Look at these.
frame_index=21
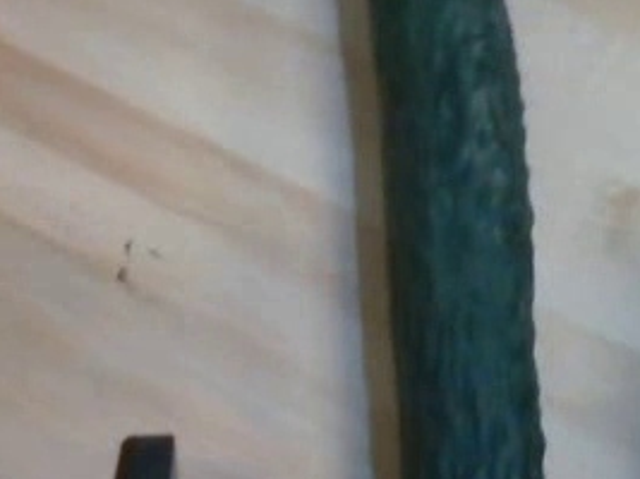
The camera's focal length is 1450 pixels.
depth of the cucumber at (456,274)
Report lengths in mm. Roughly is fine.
361 mm.
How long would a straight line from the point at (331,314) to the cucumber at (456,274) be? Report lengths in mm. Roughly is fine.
40 mm.
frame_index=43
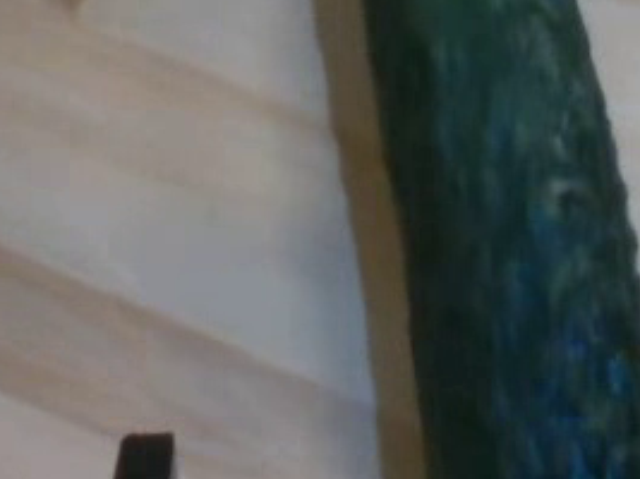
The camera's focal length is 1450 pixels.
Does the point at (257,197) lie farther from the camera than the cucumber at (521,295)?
Yes.
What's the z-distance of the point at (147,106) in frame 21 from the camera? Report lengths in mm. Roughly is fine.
409 mm.
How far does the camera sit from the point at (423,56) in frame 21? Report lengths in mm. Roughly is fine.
386 mm.
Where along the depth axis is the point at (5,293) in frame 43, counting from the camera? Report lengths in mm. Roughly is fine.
259 mm.
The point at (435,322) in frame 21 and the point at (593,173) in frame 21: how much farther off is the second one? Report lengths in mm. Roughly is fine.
57 mm.
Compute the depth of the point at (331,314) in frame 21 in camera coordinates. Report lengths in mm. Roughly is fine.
385 mm.
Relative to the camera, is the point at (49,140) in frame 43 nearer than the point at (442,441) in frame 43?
No.
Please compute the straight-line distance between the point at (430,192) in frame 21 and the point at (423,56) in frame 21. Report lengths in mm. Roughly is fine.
40 mm.
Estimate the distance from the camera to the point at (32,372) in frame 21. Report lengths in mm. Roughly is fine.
367 mm.
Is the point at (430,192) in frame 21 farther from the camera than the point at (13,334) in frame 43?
Yes.
